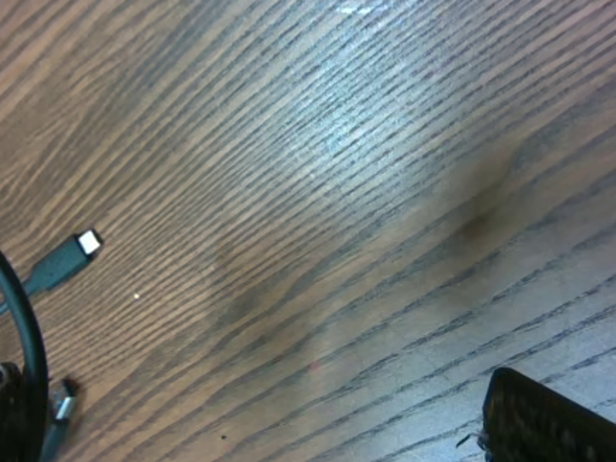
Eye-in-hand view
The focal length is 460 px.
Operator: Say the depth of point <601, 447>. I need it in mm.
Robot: About 69 mm.
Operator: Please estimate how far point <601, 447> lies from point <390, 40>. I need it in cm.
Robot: About 11 cm.
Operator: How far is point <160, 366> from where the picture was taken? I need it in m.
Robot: About 0.18 m.
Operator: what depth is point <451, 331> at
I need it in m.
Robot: About 0.15 m.
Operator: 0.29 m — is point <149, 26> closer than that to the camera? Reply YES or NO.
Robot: YES.
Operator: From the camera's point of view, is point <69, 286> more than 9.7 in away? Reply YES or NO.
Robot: NO.
